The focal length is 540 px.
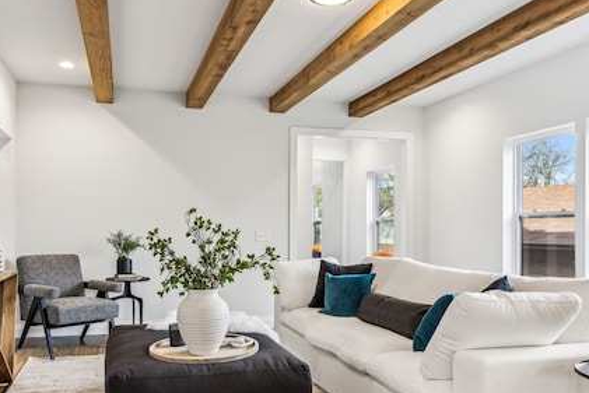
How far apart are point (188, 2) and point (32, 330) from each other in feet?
12.0

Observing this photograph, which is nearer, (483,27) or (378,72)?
(483,27)

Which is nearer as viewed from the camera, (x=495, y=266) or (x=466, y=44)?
(x=466, y=44)

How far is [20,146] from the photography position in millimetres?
5328

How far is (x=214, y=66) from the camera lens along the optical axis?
4.43m

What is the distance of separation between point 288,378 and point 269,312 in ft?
11.7

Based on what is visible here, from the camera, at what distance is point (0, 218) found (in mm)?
4667

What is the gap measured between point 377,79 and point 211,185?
2.06 metres

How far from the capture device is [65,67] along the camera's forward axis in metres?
4.92

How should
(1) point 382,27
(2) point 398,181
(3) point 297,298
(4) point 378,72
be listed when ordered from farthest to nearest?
(2) point 398,181 > (4) point 378,72 > (3) point 297,298 > (1) point 382,27

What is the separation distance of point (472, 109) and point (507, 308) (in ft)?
13.2

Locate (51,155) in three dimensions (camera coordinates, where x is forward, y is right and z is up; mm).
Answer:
(5429, -2511, 418)

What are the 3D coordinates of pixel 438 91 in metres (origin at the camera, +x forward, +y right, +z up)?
(6.00, 1.53, 1.12)

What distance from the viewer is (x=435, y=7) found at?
12.4ft

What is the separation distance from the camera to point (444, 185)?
20.9 feet

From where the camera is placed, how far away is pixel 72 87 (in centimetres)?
552

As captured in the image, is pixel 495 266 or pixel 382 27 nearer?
pixel 382 27

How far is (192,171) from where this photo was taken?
5878mm

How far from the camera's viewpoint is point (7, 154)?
4.97m

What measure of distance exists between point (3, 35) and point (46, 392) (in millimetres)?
2720

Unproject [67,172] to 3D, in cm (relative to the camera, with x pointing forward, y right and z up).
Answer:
(547, -235, 25)

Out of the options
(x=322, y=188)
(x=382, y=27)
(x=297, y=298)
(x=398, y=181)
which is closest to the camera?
(x=382, y=27)

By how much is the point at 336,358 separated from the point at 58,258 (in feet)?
10.1
